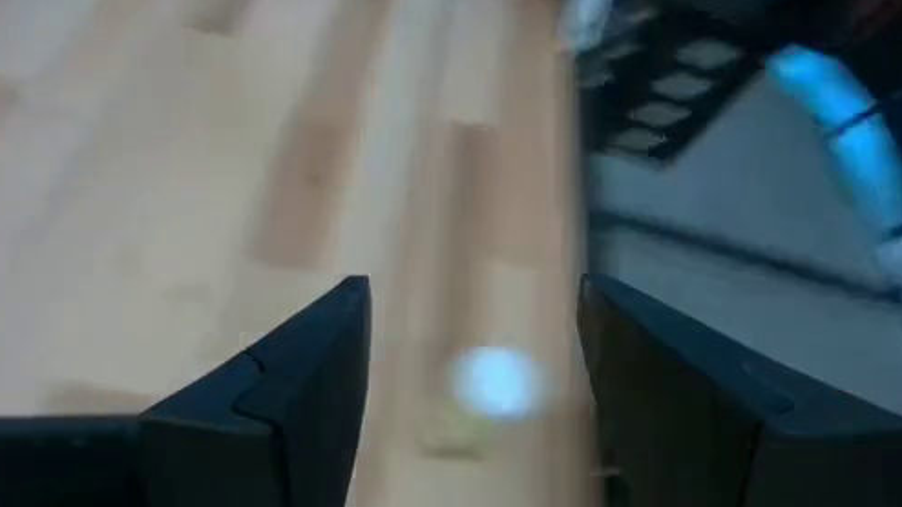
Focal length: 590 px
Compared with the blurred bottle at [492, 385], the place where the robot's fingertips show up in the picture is higher.
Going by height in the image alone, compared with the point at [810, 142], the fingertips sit lower.
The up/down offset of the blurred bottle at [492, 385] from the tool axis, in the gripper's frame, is 8.3cm down.
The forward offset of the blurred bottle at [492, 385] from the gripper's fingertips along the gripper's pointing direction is 8.4cm.
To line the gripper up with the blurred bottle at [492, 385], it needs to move 1.6cm right.
